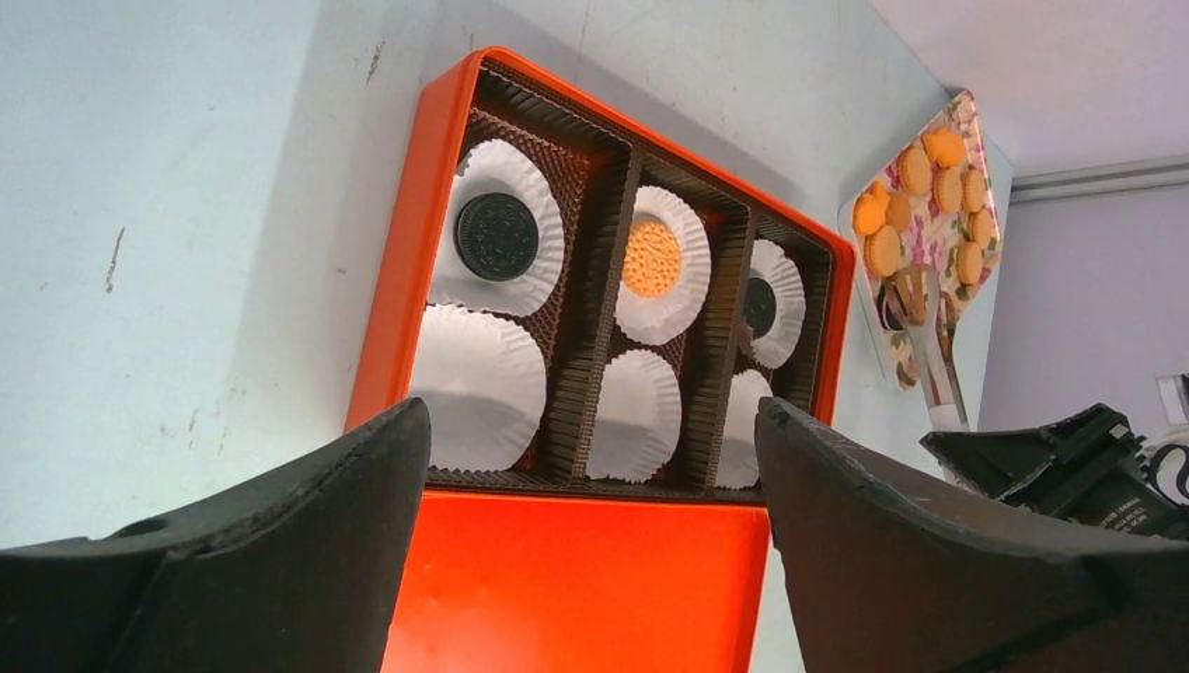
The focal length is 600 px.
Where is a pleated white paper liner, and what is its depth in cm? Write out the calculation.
Location: (501, 171)
Edges: (489, 311), (520, 153)
Size in pixels = sqrt((520 - 489)^2 + (311 - 153)^2) = 161 px
Actual size: about 8.7 cm
Distance = focal length * actual size / size in pixels = 600 * 8.7 / 161 = 32.4 cm
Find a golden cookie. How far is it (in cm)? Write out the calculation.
Location: (654, 248)
Edges: (647, 296), (659, 221)
Size in pixels = sqrt((659 - 647)^2 + (296 - 221)^2) = 76 px
Actual size: about 4.8 cm
Distance = focal length * actual size / size in pixels = 600 * 4.8 / 76 = 37.9 cm
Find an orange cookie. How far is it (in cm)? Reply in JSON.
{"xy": [914, 167], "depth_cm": 59.0}
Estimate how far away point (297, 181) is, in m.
0.268
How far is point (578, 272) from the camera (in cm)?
34.0
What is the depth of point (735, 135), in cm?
44.5
